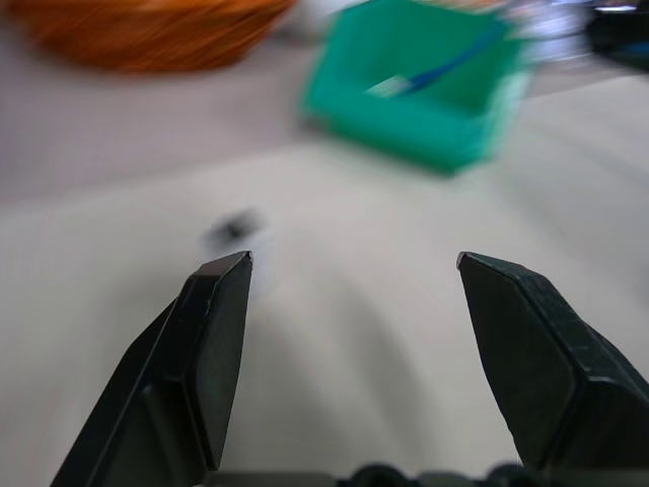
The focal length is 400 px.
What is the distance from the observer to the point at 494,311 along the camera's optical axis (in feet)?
0.28

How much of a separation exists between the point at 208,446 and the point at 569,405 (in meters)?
0.06

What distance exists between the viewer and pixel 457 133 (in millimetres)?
232

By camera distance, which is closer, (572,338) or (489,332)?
(572,338)

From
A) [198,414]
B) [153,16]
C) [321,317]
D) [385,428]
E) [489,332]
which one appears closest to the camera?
[198,414]

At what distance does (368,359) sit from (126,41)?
25.9cm

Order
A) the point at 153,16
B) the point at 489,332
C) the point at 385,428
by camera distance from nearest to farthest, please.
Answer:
the point at 489,332 → the point at 385,428 → the point at 153,16

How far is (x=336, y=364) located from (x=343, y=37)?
0.724ft

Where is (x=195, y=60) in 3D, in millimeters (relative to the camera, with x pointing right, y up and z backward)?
(-96, 135, -293)

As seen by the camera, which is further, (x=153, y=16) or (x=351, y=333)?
(x=153, y=16)

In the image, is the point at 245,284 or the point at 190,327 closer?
the point at 190,327

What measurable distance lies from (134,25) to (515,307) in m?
0.28

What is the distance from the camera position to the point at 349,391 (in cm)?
14.1

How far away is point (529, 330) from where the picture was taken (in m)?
0.07

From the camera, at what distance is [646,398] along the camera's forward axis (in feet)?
0.19

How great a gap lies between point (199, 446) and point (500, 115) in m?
0.24

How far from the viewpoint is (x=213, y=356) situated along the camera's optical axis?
0.227 ft

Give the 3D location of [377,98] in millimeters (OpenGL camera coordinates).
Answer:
(32, 88, -243)

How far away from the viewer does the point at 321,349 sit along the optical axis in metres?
0.15

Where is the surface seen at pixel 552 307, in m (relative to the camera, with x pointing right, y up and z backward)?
(0.040, -0.012, -0.070)

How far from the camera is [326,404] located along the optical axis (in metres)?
0.14

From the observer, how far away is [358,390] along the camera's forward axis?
142 millimetres

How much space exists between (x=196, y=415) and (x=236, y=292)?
0.096 ft
